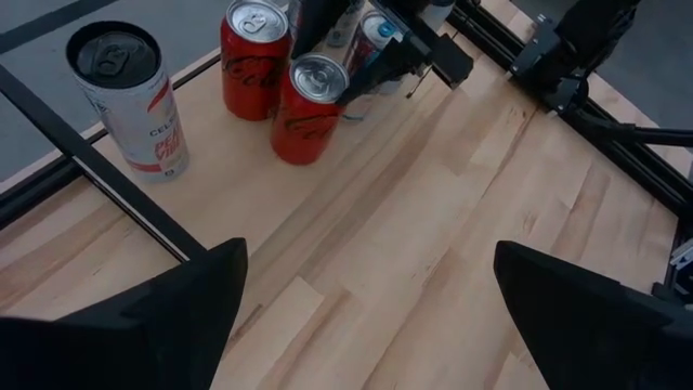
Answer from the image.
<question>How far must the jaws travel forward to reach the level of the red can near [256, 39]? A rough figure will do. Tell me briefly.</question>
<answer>Roughly 24 cm ahead of the tips.</answer>
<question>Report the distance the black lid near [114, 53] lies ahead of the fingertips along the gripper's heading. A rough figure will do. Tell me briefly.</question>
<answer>The black lid near [114, 53]: 15 cm.</answer>
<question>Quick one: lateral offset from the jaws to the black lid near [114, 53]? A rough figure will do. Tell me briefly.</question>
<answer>Probably 17 cm to the left.</answer>
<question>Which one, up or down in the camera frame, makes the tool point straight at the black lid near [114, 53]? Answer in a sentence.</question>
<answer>The gripper should go up.</answer>
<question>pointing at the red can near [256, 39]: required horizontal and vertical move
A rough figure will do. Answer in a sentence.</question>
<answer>Move 9 cm to the left and 8 cm up to align with the red can near [256, 39].</answer>
